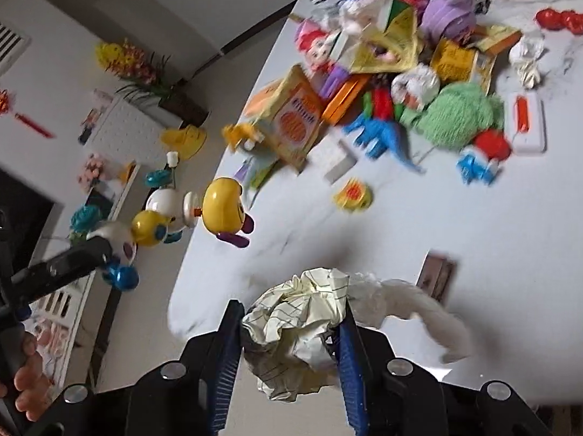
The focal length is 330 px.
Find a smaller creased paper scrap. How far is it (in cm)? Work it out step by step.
Pixel: (286, 325)
Endpoints: (241, 327), (326, 336)
Size in pixels = √((326 - 241)² + (336 - 327)²) = 85 px
Real size ≈ 2.7 cm
Depth = focal length · real size / size in pixels = 330 · 2.7 / 85 = 10.5 cm
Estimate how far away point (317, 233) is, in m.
0.352
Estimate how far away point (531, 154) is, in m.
0.224
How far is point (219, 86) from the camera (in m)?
3.134
